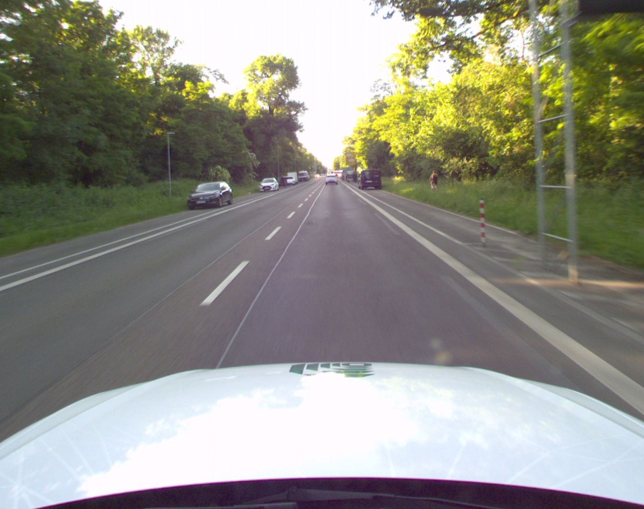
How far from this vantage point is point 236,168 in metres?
65.9

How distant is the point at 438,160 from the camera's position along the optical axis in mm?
43365

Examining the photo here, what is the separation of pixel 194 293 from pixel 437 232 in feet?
25.5

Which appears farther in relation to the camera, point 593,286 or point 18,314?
point 593,286

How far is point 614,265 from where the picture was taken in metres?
8.12

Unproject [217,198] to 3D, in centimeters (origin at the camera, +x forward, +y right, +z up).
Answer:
(2768, -578, 307)

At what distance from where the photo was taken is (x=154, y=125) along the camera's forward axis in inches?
2100

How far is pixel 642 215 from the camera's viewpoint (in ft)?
46.4

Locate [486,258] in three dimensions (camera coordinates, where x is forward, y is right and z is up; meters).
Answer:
(9.01, 2.89, -0.04)

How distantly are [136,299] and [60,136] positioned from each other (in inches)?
900

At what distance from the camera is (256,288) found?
22.7ft

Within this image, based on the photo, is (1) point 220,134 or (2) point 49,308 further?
(1) point 220,134

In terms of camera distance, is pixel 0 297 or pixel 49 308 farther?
pixel 0 297

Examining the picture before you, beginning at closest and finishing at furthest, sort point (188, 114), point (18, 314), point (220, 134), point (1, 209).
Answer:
point (18, 314) → point (1, 209) → point (188, 114) → point (220, 134)

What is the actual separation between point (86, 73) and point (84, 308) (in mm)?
32485

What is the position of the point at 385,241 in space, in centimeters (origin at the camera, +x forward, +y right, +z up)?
(1126, 140, 32)

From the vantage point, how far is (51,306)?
660 centimetres

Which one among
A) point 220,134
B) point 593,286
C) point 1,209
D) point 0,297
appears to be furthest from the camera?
point 220,134

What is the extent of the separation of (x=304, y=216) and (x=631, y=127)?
44.1 feet

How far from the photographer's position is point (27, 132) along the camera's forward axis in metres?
22.1

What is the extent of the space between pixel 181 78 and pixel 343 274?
2324 inches

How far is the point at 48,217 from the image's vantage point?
22327 millimetres

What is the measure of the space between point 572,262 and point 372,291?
4.06 metres
